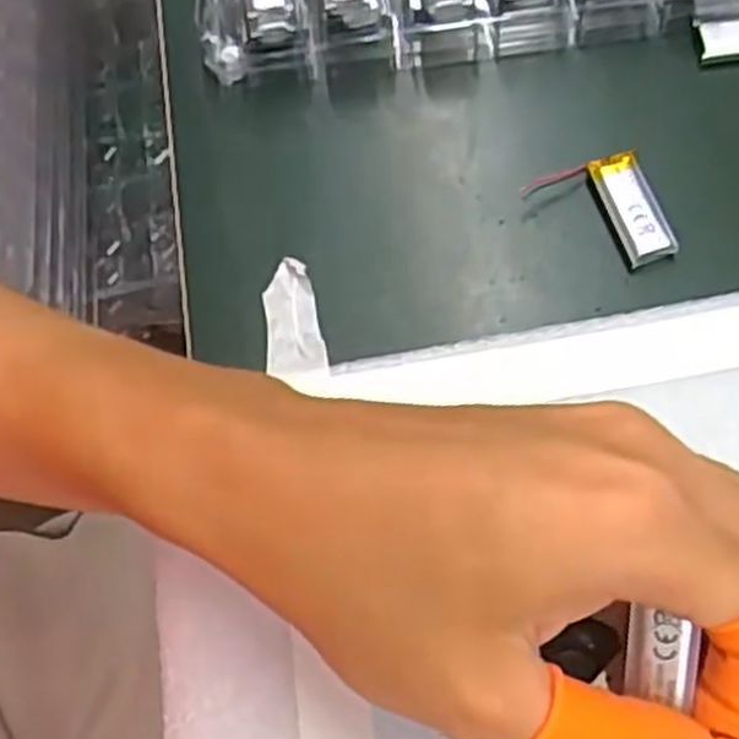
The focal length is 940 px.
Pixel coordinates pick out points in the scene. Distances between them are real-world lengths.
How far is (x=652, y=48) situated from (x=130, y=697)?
309 millimetres

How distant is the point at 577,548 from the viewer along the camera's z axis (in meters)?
0.177

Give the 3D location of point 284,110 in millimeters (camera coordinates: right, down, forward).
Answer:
(-32, -98, 363)

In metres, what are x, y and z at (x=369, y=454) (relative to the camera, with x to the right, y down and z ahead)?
(0.000, 0.018, 0.195)

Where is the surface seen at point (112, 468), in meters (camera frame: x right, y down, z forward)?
(-0.057, 0.022, 0.213)

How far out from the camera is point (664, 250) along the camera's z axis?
0.300 metres

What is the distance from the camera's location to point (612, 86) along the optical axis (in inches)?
13.44

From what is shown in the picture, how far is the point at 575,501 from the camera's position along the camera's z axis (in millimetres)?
179

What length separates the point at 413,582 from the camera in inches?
7.12

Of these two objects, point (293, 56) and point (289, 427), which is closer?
point (289, 427)

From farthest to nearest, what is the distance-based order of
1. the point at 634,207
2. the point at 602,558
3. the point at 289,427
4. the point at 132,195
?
the point at 132,195 → the point at 634,207 → the point at 289,427 → the point at 602,558

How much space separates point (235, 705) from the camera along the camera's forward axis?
0.248m

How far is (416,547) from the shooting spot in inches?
7.16

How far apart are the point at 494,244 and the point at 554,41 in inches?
3.51

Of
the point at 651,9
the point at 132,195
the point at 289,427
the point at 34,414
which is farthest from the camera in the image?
the point at 132,195

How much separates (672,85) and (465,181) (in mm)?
85

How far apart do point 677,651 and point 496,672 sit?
0.162 ft

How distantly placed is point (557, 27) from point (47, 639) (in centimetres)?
29.9

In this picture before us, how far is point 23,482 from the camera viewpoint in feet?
0.791

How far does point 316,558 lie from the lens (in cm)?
18.7

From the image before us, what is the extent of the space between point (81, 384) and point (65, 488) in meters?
0.026

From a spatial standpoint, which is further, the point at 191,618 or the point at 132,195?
the point at 132,195

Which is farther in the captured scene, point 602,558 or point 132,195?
point 132,195
